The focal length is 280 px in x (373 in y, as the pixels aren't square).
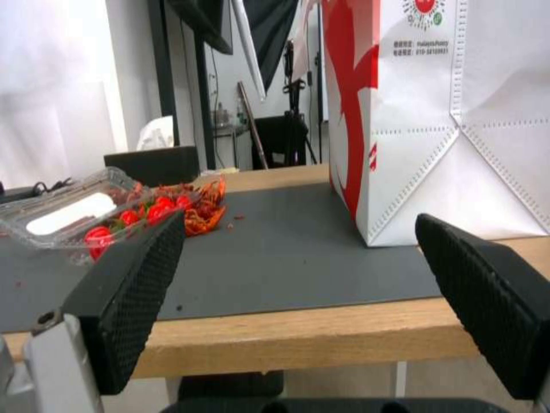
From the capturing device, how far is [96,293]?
0.074m

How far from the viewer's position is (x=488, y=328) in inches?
3.06

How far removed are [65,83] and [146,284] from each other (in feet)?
3.289

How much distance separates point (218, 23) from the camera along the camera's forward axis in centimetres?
132.5

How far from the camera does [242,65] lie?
9.116 ft

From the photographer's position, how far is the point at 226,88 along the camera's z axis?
2.822 meters

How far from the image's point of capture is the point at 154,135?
807mm

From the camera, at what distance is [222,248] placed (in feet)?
1.198

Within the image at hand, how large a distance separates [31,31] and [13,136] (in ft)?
0.834

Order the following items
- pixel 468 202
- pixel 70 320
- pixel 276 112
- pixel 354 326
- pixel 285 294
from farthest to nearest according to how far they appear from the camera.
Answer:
pixel 276 112 > pixel 468 202 > pixel 285 294 > pixel 354 326 > pixel 70 320

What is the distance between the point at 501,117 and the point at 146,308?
0.352 metres

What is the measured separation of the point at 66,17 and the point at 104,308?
101.8 cm

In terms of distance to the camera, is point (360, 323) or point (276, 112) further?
point (276, 112)

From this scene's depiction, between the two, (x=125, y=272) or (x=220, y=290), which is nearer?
(x=125, y=272)

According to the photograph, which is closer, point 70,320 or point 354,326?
point 70,320

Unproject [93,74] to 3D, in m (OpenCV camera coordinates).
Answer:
(-0.549, -0.299, 0.832)

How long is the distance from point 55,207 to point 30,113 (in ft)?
2.086

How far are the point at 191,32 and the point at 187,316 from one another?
1211 millimetres

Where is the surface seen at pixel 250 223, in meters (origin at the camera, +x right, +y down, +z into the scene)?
(-0.040, 0.020, 0.440)

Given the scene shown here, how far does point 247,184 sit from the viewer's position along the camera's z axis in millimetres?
691

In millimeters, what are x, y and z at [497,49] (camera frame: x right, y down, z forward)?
(222, -118, 273)

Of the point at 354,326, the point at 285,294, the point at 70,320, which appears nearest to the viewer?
the point at 70,320

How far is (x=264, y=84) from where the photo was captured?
1.418 m
